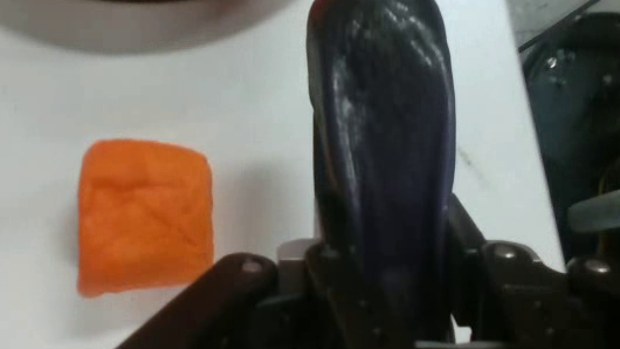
In reality, the orange block @ <145, 191> is five centimetres wide.
The orange block @ <145, 191> lies at roughly twenty-five centimetres from the camera.
